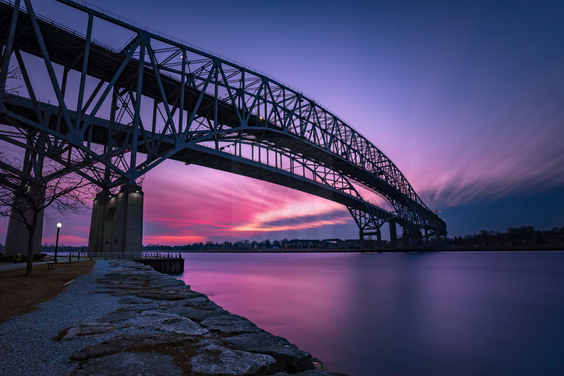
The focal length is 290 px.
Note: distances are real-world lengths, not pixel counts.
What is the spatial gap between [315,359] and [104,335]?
4.02m

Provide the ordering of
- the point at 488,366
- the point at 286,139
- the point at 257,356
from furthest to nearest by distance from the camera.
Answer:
the point at 286,139 → the point at 488,366 → the point at 257,356

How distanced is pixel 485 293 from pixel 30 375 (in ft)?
70.3

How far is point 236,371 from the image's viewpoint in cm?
304

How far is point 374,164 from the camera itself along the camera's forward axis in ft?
253

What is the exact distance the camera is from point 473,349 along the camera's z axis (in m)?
8.11

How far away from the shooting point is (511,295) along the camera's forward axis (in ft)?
54.0

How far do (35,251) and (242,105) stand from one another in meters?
27.0

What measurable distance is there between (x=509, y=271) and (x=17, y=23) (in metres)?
51.3

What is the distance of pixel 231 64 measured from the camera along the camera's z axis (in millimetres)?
36812

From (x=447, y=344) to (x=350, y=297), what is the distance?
26.7 feet

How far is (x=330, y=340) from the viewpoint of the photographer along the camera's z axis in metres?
8.96

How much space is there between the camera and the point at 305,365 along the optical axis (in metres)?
3.76

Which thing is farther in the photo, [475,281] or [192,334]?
[475,281]

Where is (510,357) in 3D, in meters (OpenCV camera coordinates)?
(5.96, 4.43, 7.54)

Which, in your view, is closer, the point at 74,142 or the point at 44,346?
the point at 44,346

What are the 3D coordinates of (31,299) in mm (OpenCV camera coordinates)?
(-5727, 2561, 6605)

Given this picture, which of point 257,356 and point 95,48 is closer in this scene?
point 257,356

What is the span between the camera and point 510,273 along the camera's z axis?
29.6 m

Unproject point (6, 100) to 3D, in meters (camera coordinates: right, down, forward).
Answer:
(-17.74, -5.66, 18.62)

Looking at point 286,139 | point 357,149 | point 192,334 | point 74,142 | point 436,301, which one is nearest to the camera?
point 192,334

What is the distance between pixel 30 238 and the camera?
11.7 metres

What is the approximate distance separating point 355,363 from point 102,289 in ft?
24.5
